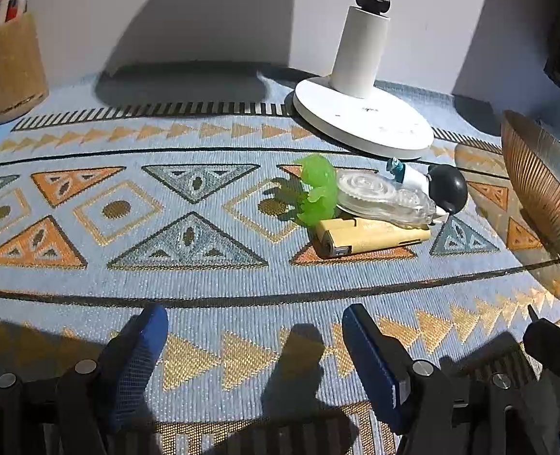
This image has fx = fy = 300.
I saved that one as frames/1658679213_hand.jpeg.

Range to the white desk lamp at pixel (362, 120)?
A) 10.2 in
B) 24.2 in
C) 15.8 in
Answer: A
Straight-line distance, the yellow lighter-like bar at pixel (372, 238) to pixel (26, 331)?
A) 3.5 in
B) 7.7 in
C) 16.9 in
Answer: B
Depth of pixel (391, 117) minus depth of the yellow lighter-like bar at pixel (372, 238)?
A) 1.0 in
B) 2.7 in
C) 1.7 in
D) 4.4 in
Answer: D
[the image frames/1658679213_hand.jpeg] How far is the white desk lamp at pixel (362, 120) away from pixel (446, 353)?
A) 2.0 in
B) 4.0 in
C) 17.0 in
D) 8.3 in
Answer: D
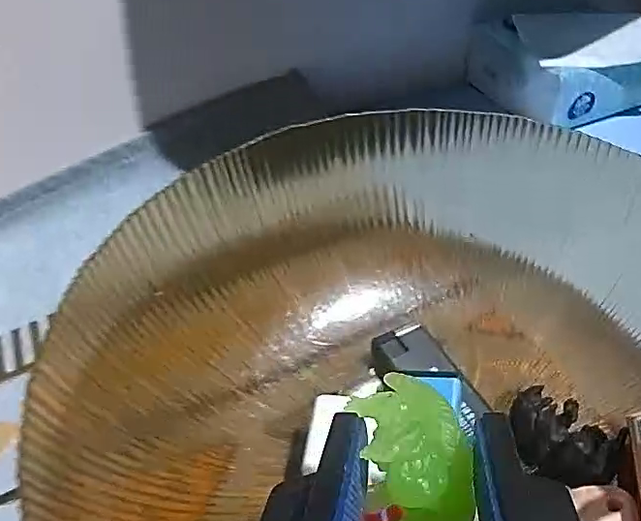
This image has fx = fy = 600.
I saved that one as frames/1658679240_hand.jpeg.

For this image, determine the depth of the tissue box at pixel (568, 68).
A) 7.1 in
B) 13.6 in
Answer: B
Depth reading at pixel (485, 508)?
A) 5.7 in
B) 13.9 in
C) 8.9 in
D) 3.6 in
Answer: D
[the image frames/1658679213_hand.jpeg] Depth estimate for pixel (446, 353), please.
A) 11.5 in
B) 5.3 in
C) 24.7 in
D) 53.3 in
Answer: B
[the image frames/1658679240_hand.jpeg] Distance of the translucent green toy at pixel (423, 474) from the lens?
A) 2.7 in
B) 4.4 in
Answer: B
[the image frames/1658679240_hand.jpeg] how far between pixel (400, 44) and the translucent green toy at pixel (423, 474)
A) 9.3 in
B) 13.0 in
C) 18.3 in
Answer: B
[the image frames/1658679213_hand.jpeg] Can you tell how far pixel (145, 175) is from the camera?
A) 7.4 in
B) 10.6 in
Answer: A
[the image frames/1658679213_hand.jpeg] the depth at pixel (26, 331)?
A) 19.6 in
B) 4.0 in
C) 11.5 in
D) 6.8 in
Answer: B
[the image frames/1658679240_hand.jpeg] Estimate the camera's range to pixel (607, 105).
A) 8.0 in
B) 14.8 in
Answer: B
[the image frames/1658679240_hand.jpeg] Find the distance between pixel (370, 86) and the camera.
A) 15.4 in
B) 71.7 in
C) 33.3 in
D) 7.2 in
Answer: A
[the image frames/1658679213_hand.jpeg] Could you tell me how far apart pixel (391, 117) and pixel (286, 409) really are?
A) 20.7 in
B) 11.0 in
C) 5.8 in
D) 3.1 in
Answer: B
